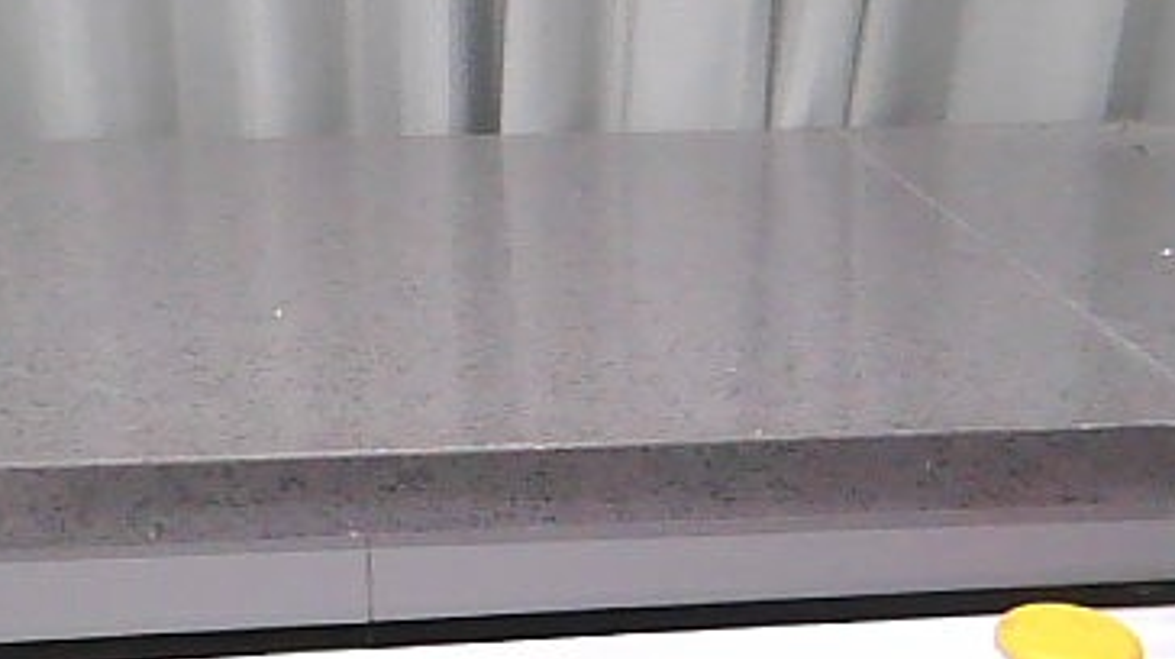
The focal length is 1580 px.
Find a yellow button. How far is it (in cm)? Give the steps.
Pixel: (1057, 644)
Edge pixels: (999, 647), (1141, 647)
Size in pixels = 1141 - 999 = 142 px
Physical size: about 3.9 cm
Depth = focal length * physical size / size in pixels = 1580 * 3.9 / 142 = 43.4 cm
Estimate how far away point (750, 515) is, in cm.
68.8
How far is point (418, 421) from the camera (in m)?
0.691
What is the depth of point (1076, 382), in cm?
72.9
